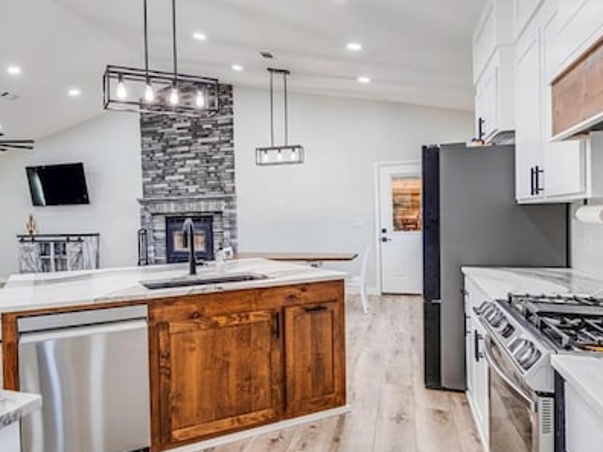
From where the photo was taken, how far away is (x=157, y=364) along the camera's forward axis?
2404 mm

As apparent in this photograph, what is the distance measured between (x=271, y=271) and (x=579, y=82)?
1.89m

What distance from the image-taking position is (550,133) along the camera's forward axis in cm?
229

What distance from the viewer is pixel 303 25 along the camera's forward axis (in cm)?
428

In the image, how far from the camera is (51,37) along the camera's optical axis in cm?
534

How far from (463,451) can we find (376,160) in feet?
17.5

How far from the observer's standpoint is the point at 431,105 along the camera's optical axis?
7.31 m

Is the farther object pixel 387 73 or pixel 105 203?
pixel 105 203

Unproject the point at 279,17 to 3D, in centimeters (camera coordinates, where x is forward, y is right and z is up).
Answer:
(416, -20, 177)

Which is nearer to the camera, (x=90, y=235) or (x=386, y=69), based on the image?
(x=386, y=69)

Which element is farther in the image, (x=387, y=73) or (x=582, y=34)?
(x=387, y=73)

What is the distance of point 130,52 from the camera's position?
6243mm

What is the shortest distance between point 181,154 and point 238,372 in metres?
6.11

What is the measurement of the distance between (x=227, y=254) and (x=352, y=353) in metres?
1.65

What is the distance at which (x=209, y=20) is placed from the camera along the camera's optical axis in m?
4.54

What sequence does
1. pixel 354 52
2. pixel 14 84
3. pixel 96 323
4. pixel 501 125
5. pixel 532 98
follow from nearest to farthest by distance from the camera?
1. pixel 96 323
2. pixel 532 98
3. pixel 501 125
4. pixel 354 52
5. pixel 14 84

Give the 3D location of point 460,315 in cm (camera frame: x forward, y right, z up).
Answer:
(347, 105, -61)

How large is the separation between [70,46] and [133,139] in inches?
108

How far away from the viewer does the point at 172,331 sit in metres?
2.44

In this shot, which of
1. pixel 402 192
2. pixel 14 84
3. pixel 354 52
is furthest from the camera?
pixel 402 192

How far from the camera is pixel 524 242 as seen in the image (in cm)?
334

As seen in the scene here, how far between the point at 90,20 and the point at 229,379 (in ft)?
14.7

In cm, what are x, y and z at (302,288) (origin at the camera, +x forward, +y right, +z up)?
(288, -1, -36)
